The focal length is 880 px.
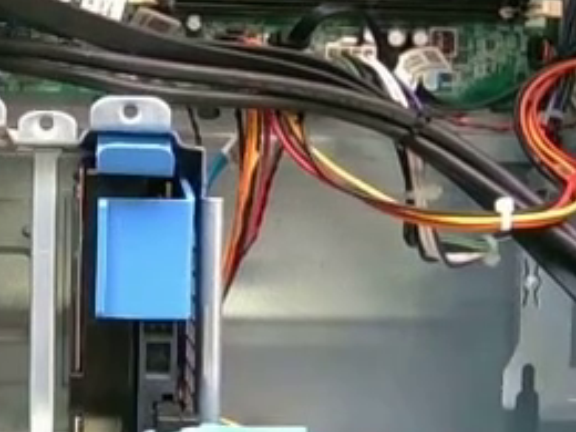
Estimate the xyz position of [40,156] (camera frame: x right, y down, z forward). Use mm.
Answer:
(-53, -13, 184)

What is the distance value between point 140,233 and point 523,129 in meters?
0.17

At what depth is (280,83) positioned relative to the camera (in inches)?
10.45

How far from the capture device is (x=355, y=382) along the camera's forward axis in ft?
1.20

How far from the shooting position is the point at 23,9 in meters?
0.25

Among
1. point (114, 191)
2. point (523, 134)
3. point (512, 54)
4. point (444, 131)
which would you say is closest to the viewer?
point (114, 191)

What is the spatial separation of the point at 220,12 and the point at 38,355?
0.17 metres

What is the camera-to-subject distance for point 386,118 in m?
0.28

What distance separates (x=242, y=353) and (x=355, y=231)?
67mm

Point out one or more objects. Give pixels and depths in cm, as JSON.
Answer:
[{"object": "disk", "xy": [162, 388], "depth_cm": 19.5}]

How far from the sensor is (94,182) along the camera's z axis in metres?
0.19

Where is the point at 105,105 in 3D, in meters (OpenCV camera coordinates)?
(-0.039, -0.024, 0.183)

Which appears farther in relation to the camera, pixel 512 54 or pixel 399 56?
pixel 512 54

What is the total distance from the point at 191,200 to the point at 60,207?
2.9 centimetres

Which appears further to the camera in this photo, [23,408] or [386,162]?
[386,162]

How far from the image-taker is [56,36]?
254 millimetres

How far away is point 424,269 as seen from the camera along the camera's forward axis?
37.1 cm

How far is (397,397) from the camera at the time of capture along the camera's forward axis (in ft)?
1.22
